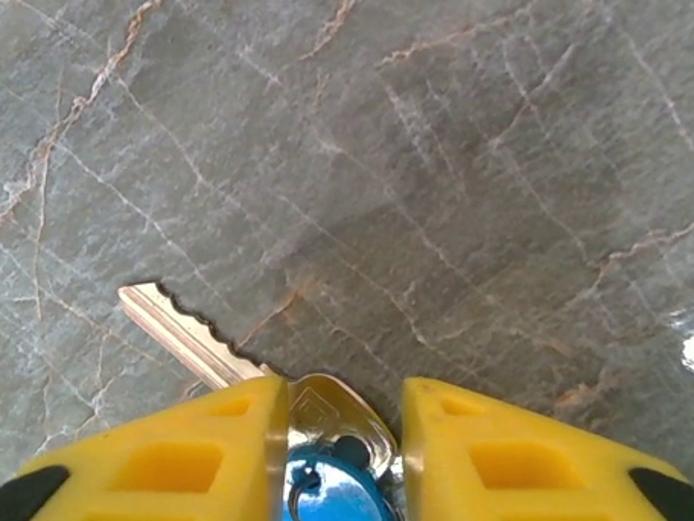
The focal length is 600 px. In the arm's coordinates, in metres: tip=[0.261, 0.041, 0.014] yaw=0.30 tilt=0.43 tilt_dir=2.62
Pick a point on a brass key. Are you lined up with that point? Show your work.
Brass key: pixel (329, 412)
Going straight down, the gripper lands at: (348, 399)
Error right in the image ≈ -0.004 m
Error up in the image ≈ -0.002 m
Image right, in the arm's axes = (cos(yaw), sin(yaw)) = (cos(0.30), sin(0.30)) = (0.955, 0.296)
Image up, in the arm's axes = (-sin(yaw), cos(yaw)) = (-0.296, 0.955)
Move = error right × image right + error up × image up = -0.004 × (0.955, 0.296) + (-0.002) × (-0.296, 0.955) = (-0.003, -0.003) m
Goal = tip + move = (0.261, 0.041) + (-0.003, -0.003) = (0.258, 0.038) m
Length of the move = √((-0.003)² + (-0.003)²) = 0.004 m
Lined up (within 0.02 m)? 0.004 < 0.02, so yes
